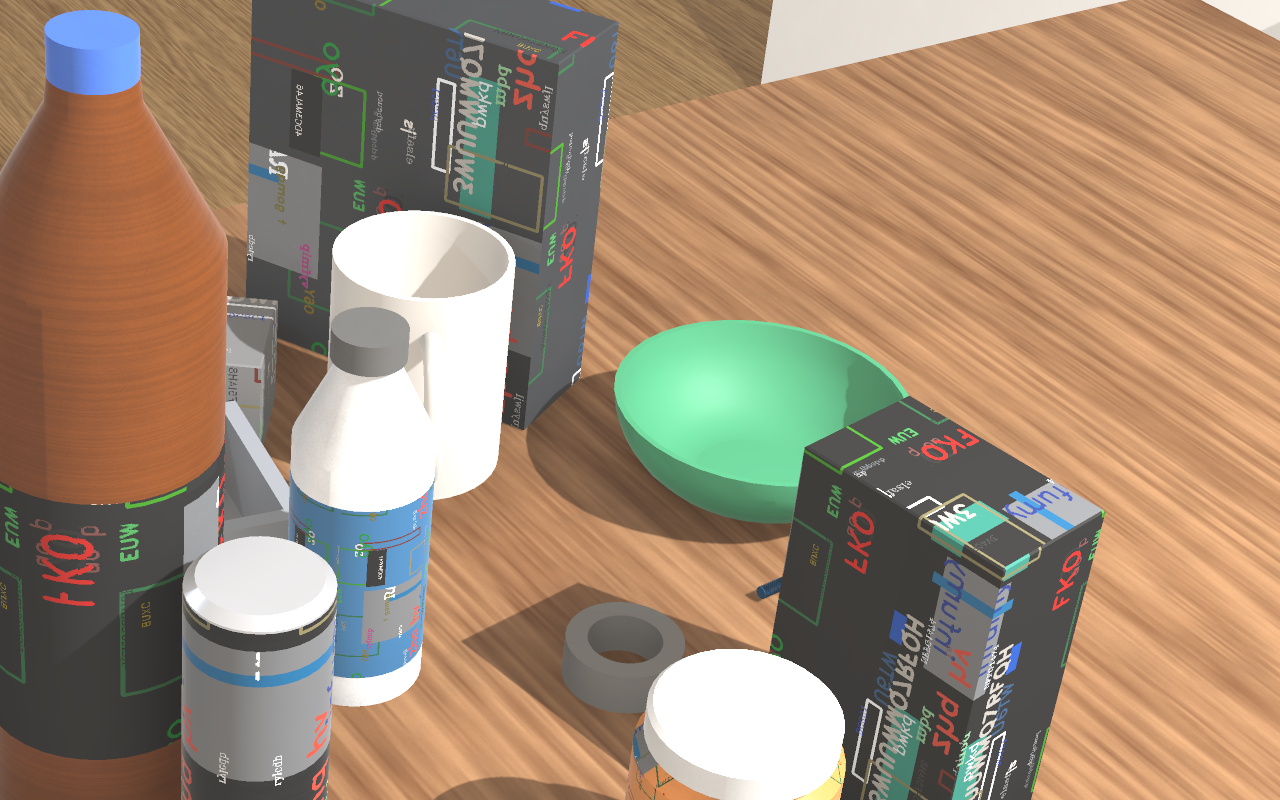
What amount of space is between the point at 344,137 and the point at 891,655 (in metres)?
0.389

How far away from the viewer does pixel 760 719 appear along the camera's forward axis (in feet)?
2.805

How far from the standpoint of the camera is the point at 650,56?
3.336 metres

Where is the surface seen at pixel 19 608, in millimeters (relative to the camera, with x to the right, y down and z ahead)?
(-219, 74, 851)

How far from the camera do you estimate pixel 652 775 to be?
851 mm

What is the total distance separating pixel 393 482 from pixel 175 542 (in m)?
0.108

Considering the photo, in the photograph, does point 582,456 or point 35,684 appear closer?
point 35,684

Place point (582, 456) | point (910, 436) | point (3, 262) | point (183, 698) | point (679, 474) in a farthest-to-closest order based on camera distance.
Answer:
point (582, 456) → point (679, 474) → point (910, 436) → point (183, 698) → point (3, 262)

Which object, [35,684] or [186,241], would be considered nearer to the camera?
[186,241]

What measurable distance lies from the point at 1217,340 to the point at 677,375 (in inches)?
12.88

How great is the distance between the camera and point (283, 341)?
3.972 ft

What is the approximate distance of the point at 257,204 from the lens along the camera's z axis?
1.178 metres

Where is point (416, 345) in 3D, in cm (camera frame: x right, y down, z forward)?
(-9.9, -2.4, 106.2)

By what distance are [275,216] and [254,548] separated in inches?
14.31

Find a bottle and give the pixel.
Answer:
(368,502)

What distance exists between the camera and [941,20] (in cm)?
292.4

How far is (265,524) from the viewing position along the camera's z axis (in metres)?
1.010

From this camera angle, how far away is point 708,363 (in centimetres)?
118.5
